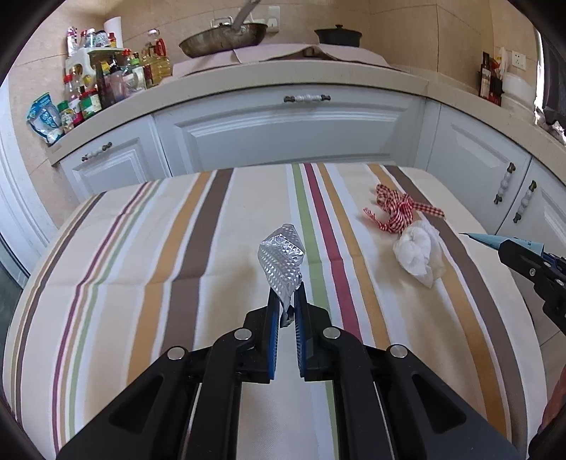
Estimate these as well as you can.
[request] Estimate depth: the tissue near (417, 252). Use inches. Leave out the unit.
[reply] 6.4
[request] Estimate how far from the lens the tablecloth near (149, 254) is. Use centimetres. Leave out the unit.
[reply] 21.3
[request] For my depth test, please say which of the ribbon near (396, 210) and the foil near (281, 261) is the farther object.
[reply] ribbon
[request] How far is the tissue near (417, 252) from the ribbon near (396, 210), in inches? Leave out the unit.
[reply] 2.3
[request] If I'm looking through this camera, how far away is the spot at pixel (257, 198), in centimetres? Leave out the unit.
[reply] 27.7
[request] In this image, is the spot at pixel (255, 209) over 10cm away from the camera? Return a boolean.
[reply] True
